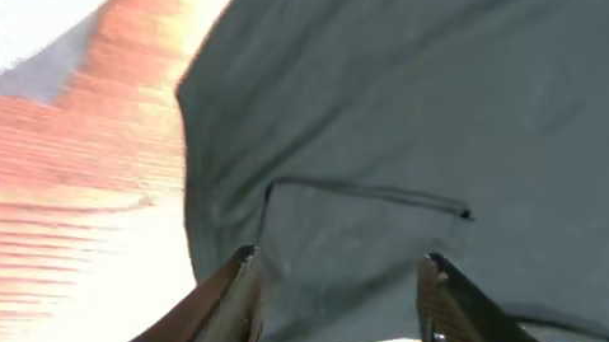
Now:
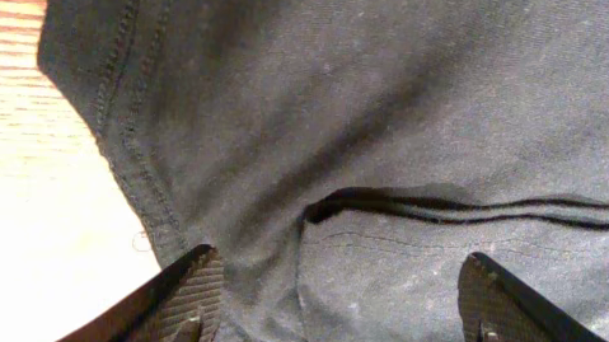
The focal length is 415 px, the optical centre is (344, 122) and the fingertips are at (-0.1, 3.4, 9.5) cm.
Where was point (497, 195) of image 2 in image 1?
[362, 180]
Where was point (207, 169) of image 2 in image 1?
[230, 153]
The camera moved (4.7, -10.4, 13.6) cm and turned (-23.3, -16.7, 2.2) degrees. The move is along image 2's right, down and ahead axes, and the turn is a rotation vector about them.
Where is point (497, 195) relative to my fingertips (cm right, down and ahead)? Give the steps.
In image 1: (362, 180)
Lens distortion: small
Corrected for the turn = (362, 180) rotated by (23.3, 16.7, -2.2) degrees = (492, 2)
Shift in y = 2 - 195 = -193 px
Pixels from centre = 2 - 122 = -120 px
Depth = (focal length * move down - pixels from centre * move ahead) / shift = (415 * (-10.4) - (-120) * 13.6) / (-193) = (-4316 - (-1632)) / (-193) = -2684 / (-193) = 13.9 cm
Right of the camera = (x - centre x) * depth / focal length = (497 - 344) * 13.9 / 415 = 5.1 cm
Down from the camera = (y - centre y) * depth / focal length = (195 - 122) * 13.9 / 415 = 2.4 cm
From the fingertips = (right, down, depth) - fingertips = (5.1, 2.4, 13.9) - (-0.1, 3.4, 9.5) = (5.2, -1.0, 4.4) cm
Would the fingertips close on that exact spot? no
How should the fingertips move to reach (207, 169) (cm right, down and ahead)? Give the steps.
In image 1: (230, 153)
Lens distortion: small
Corrected for the turn = (230, 153) rotated by (23.3, 16.7, -2.2) degrees = (351, -18)
Shift in y = -18 - 169 = -187 px
Pixels from centre = -18 - 122 = -140 px
Depth = (focal length * move down - pixels from centre * move ahead) / shift = (415 * (-10.4) - (-140) * 13.6) / (-187) = (-4316 - (-1904)) / (-187) = -2412 / (-187) = 12.9 cm
Right of the camera = (x - centre x) * depth / focal length = (207 - 344) * 12.9 / 415 = -4.3 cm
Down from the camera = (y - centre y) * depth / focal length = (169 - 122) * 12.9 / 415 = 1.5 cm
From the fingertips = (right, down, depth) - fingertips = (-4.3, 1.5, 12.9) - (-0.1, 3.4, 9.5) = (-4.2, -1.9, 3.4) cm
Would the fingertips close on that exact spot? no
